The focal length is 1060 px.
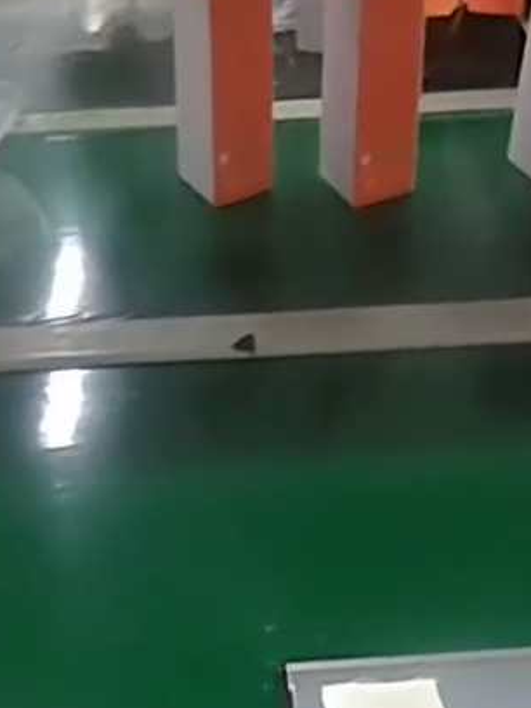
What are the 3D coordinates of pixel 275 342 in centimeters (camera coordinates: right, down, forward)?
(0.6, -0.7, 71.3)

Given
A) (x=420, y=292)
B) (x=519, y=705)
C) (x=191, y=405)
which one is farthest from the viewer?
(x=420, y=292)

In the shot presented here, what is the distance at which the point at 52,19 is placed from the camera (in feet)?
3.964

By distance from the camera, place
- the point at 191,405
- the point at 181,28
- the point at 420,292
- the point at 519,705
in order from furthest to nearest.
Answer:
the point at 420,292
the point at 191,405
the point at 181,28
the point at 519,705

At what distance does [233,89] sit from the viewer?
797mm

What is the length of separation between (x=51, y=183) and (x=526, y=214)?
45.1 cm

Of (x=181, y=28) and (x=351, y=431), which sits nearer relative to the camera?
(x=181, y=28)

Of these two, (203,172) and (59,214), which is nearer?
(203,172)

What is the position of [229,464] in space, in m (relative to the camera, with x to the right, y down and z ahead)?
(-0.034, 0.104, 0.999)

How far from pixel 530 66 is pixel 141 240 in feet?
1.358

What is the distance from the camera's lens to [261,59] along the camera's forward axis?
0.801 meters

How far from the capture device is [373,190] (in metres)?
0.841

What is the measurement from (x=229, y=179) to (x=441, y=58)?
11.81 inches

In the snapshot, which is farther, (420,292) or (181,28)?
(420,292)

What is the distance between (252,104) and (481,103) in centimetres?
21.6

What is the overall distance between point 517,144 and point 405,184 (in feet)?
0.348

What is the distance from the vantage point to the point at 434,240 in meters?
1.082

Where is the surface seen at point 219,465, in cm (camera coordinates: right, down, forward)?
(-4.3, 10.5, 99.4)

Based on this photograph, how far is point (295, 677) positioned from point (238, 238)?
0.637 meters

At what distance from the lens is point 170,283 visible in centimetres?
108.3

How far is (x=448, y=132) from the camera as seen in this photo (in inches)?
41.14

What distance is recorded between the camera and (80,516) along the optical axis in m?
0.889

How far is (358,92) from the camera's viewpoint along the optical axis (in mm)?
803
